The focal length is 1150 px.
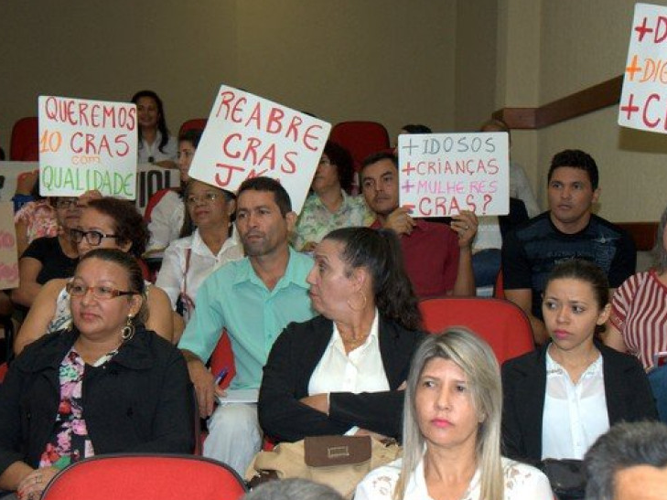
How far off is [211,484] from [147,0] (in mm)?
8488

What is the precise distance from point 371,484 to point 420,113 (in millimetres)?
7758

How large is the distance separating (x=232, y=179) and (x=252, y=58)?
18.4 ft

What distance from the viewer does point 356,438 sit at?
319 centimetres

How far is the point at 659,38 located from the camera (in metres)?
4.12

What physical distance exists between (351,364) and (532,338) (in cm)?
72

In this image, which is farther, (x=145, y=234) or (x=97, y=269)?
(x=145, y=234)

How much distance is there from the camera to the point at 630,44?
4.20m

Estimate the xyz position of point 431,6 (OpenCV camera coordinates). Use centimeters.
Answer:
(88, -218, 1029)

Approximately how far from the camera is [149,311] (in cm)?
410

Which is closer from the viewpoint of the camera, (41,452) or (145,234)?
(41,452)

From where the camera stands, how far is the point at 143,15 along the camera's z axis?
10.5 m

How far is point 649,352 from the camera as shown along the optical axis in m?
4.05

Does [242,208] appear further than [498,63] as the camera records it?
No

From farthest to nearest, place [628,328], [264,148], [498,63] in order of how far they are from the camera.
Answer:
1. [498,63]
2. [264,148]
3. [628,328]

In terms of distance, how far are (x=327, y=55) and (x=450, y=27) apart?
3.72 feet

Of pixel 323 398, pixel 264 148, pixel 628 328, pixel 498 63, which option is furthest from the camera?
pixel 498 63

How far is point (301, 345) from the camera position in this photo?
366 cm

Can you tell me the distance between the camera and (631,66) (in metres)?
4.19

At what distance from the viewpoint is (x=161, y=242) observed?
20.6 ft

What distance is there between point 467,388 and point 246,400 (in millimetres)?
1305

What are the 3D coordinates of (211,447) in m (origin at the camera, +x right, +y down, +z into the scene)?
(-0.41, 0.67, 3.92)

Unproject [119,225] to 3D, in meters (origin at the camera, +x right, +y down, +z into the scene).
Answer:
(-0.85, -0.10, 4.57)
